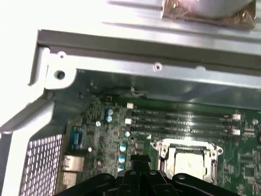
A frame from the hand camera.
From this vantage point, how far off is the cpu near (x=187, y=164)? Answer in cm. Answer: Depth: 22.0 cm.
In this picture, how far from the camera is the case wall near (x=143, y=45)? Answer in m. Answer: Roughly 0.085 m.
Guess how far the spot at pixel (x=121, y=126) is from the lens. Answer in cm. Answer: Close to 23.0 cm.
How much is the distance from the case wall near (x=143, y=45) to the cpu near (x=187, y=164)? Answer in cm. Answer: My estimate is 19.3 cm.
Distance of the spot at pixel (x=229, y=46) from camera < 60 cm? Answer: yes
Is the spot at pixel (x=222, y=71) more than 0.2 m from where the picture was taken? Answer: no
